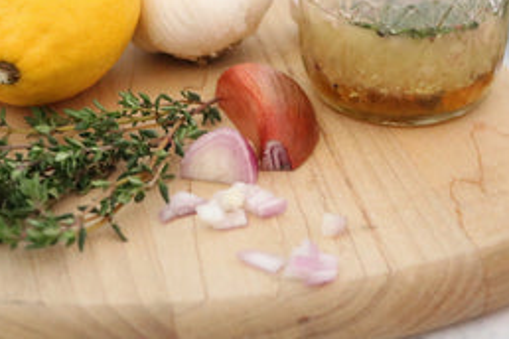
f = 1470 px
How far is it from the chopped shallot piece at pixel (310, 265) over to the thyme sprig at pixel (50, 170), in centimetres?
7.9 cm
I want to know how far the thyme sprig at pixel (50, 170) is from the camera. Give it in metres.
0.404 m
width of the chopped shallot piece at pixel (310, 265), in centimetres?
1.0 cm
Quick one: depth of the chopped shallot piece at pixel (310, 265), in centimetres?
37.4 cm
